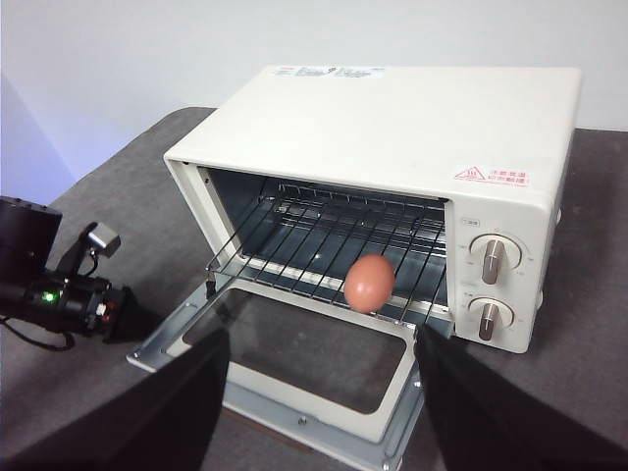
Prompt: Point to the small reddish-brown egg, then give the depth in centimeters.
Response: [370, 283], 41.0 centimeters

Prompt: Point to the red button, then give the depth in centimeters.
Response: This image doesn't seem to have a red button in it.

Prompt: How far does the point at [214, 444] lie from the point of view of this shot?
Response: 42.6 centimeters.

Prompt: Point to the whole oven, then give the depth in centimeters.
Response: [412, 118], 40.3 centimeters

